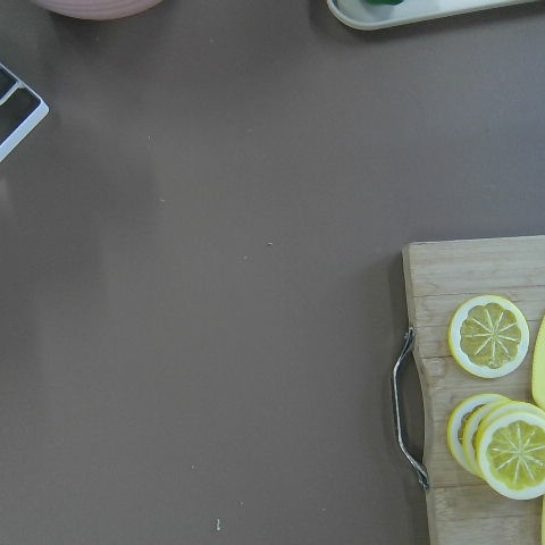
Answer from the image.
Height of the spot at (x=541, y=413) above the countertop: 3.2 cm
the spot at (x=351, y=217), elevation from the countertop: 0.0 cm
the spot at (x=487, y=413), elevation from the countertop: 2.8 cm
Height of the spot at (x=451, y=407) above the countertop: 1.8 cm
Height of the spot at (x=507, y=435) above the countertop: 3.3 cm
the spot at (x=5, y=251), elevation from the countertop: 0.0 cm
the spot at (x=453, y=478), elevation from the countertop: 1.7 cm
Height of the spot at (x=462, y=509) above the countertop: 1.7 cm
